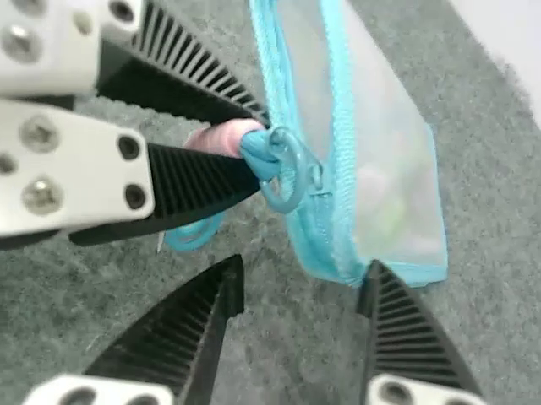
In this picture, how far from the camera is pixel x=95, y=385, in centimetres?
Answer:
6.8 centimetres
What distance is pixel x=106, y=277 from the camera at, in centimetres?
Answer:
20.7 centimetres
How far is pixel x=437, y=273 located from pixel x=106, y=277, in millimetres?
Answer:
217 millimetres
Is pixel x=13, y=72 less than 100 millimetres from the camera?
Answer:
yep
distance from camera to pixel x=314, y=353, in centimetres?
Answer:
22.9 centimetres
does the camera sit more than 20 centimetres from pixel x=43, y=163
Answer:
nope
